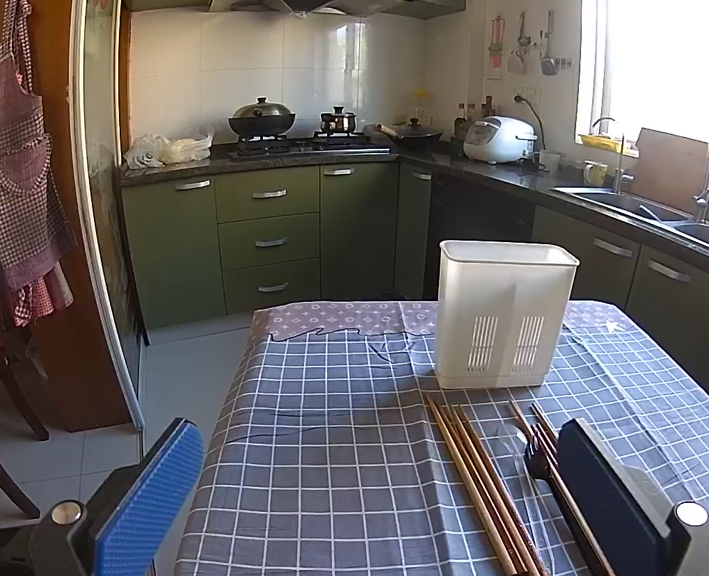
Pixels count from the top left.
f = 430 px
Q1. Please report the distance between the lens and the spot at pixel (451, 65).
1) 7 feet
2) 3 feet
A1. 1) 7 feet

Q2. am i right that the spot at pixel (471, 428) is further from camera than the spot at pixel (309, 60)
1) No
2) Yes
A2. 1) No

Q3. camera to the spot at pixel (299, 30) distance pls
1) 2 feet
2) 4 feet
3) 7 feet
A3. 3) 7 feet

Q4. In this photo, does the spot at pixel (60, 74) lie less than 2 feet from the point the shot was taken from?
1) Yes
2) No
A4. 2) No

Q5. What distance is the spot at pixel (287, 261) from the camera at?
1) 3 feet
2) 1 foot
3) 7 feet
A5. 3) 7 feet

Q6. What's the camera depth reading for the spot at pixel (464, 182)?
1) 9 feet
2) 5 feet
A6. 2) 5 feet

